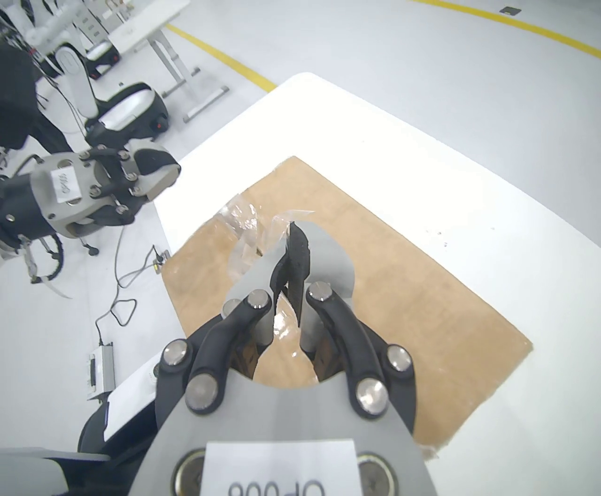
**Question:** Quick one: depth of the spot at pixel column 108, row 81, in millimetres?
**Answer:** 2885

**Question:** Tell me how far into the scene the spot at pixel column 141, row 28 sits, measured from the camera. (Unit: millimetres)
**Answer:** 1402

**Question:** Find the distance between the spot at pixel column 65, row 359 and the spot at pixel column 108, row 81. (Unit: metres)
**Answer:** 3.491

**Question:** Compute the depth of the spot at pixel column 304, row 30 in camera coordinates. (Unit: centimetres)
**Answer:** 193.0

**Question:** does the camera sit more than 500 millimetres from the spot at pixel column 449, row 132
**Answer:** yes

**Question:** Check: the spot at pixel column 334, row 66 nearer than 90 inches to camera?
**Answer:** yes

